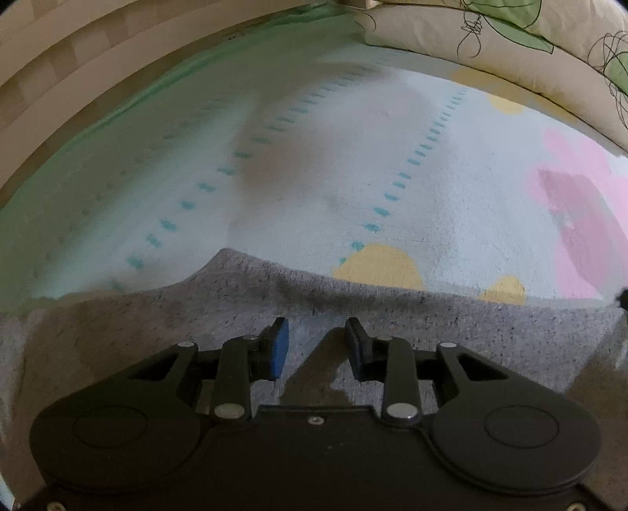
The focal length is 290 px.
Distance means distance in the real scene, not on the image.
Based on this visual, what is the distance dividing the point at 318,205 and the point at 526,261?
0.179 metres

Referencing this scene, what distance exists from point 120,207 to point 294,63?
37.9 centimetres

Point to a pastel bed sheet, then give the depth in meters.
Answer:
(353, 177), 0.251 meters

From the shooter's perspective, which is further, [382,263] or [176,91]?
[176,91]

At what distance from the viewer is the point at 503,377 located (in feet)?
0.231

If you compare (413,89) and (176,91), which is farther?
(176,91)

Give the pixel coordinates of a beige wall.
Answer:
[59,79]

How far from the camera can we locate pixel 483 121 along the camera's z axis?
298 mm

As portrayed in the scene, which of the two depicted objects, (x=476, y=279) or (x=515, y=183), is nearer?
(x=476, y=279)

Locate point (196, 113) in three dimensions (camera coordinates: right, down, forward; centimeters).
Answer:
(-18.1, -21.9, 35.6)

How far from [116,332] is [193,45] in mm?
633

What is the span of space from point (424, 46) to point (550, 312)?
50.8 centimetres

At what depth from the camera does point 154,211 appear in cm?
25.1

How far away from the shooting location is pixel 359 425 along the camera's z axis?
5.8 cm

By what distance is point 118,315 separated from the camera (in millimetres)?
162

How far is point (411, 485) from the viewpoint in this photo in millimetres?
40

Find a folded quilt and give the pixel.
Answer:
(530, 51)

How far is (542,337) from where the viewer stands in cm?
14.8

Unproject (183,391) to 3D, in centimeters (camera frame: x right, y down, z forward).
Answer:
(-3.9, 3.6, 7.1)

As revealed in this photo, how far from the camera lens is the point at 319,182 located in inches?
9.90
